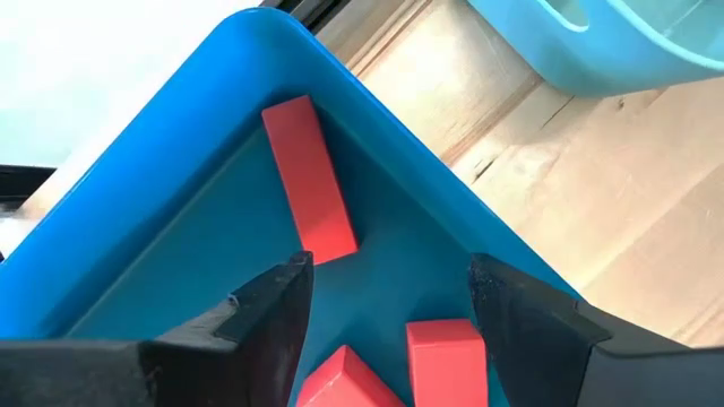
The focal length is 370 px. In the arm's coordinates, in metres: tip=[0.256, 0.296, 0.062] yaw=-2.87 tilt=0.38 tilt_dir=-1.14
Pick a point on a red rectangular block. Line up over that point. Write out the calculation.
Red rectangular block: pixel (290, 118)
Where the gripper would land: (395, 249)
Offset right in the image ≈ -0.047 m
Offset up in the image ≈ 0.061 m
Image right, in the arm's axes = (cos(yaw), sin(yaw)) = (cos(-2.87), sin(-2.87)) = (-0.963, -0.268)
Image up, in the arm's axes = (-sin(yaw), cos(yaw)) = (0.268, -0.963)
Move = offset right * image right + offset up * image up = -0.047 * (-0.963, -0.268) + 0.061 * (0.268, -0.963) = (0.062, -0.046) m
New position = tip + move = (0.256, 0.296) + (0.062, -0.046) = (0.318, 0.250) m
Distance to move = sqrt(0.062^2 + (-0.046)^2) = 0.077 m
Lined up already (within 0.02 m)? 0.077 >= 0.02, so no
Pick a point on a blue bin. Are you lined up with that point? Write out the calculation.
Blue bin: pixel (170, 225)
Where the gripper would land: (395, 249)
Offset right in the image ≈ -0.114 m
Offset up in the image ≈ 0.012 m
Image right, in the arm's axes = (cos(yaw), sin(yaw)) = (cos(-2.87), sin(-2.87)) = (-0.963, -0.268)
Image up, in the arm's axes = (-sin(yaw), cos(yaw)) = (0.268, -0.963)
Move = offset right * image right + offset up * image up = -0.114 * (-0.963, -0.268) + 0.012 * (0.268, -0.963) = (0.113, 0.019) m
New position = tip + move = (0.256, 0.296) + (0.113, 0.019) = (0.369, 0.315) m
Distance to move = sqrt(0.113^2 + 0.019^2) = 0.115 m
Lined up (within 0.02 m)? 0.115 >= 0.02, so no
